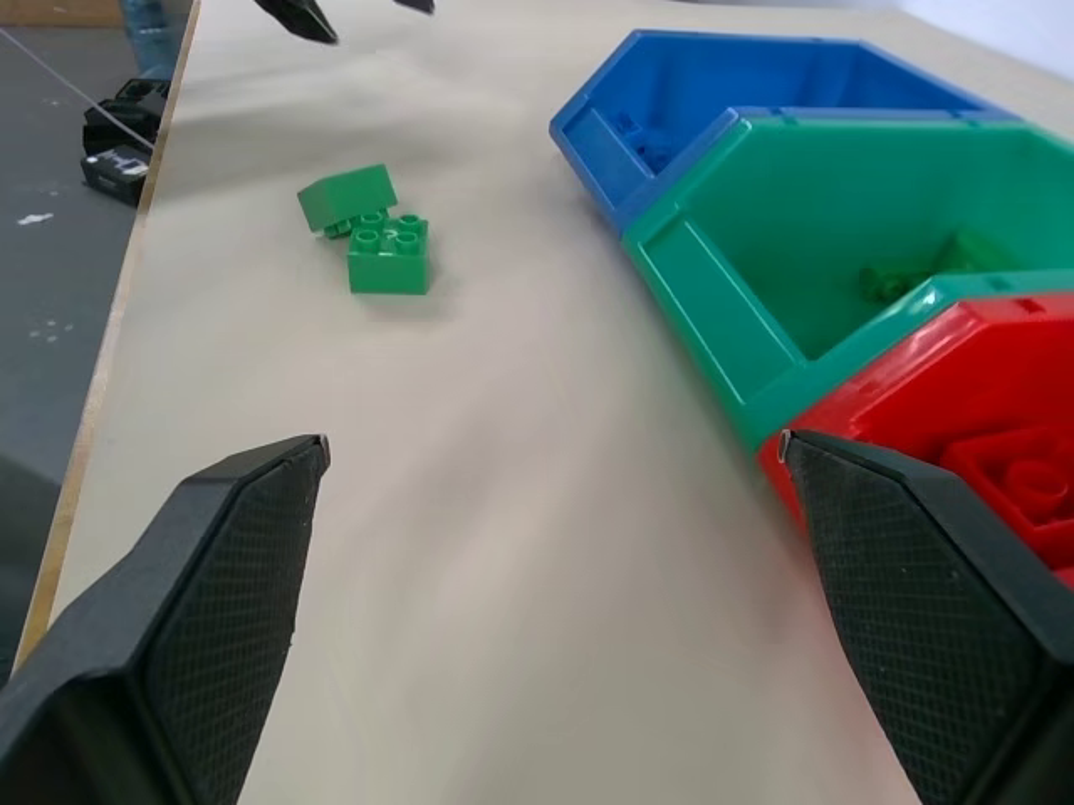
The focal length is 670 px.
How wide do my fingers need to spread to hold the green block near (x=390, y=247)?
31 mm, roughly.
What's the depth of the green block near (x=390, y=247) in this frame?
I'd estimate 271 mm.
